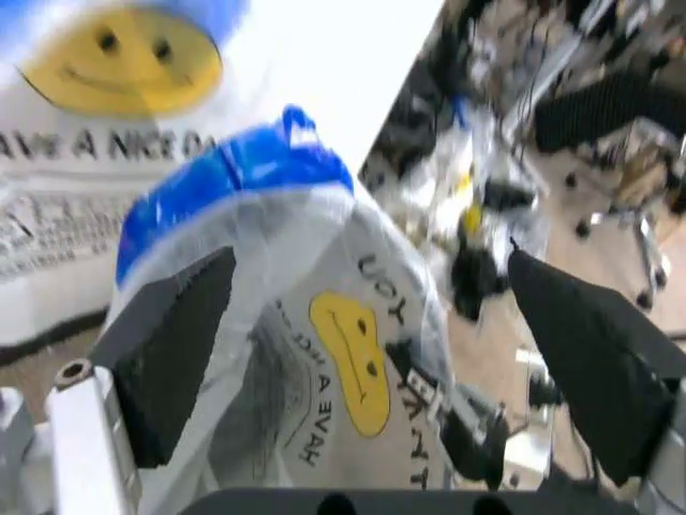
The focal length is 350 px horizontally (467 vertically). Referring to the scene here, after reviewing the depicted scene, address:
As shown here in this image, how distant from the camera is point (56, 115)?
0.936 ft

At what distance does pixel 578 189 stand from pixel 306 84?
180.3 cm

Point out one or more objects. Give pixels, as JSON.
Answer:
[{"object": "garbage bag", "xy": [343, 355]}]

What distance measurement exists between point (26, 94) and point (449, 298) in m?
0.871

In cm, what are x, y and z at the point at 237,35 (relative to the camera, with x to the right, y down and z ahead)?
(-9.8, -16.0, 33.0)

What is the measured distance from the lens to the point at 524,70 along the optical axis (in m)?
1.957

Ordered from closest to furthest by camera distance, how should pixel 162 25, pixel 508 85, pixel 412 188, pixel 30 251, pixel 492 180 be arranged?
pixel 162 25 → pixel 30 251 → pixel 412 188 → pixel 492 180 → pixel 508 85

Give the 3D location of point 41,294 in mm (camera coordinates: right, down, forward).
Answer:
(-327, 29, 376)

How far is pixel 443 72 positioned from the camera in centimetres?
97.5

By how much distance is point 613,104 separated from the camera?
1.453 metres

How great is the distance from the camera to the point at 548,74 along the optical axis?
1.486 metres

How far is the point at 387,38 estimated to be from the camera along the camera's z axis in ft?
1.824

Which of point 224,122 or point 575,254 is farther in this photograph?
point 575,254

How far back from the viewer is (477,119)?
0.924 m

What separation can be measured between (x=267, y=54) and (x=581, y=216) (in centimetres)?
179.6

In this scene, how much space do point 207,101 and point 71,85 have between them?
0.367 ft

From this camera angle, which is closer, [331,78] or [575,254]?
[331,78]

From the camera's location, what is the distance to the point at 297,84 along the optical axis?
0.487 m
